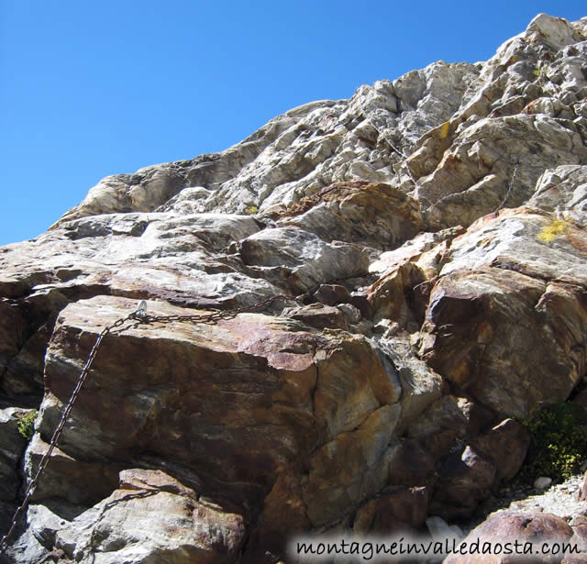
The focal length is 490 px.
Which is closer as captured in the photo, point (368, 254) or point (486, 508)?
point (486, 508)

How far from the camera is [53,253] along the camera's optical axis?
15055 mm

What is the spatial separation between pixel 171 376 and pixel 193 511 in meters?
2.56

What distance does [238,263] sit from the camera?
15.7 metres

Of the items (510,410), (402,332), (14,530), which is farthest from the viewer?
(402,332)

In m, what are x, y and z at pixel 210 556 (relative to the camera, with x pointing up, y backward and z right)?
(-4.40, -7.87, -1.33)

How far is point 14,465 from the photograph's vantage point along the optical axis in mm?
10039

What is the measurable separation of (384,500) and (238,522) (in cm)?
281

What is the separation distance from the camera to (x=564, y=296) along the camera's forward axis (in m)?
12.0

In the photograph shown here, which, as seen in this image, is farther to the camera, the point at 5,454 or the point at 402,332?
the point at 402,332

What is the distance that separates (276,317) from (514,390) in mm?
5743

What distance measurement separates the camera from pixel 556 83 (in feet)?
95.3

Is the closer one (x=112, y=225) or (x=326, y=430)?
(x=326, y=430)

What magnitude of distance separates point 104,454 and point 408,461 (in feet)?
19.6

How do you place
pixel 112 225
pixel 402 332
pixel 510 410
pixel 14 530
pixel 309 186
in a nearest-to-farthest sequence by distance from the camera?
pixel 14 530 → pixel 510 410 → pixel 402 332 → pixel 112 225 → pixel 309 186

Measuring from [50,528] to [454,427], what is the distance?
8.08m

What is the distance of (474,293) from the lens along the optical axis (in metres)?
12.1

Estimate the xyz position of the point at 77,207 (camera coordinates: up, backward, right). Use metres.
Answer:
(5.76, -37.97, -16.73)

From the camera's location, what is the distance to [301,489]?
929 centimetres

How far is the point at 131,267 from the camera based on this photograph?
13.7 metres

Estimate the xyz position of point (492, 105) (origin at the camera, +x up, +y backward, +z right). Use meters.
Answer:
(10.62, -29.56, 11.98)

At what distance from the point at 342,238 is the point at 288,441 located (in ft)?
40.5

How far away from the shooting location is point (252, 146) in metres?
47.1
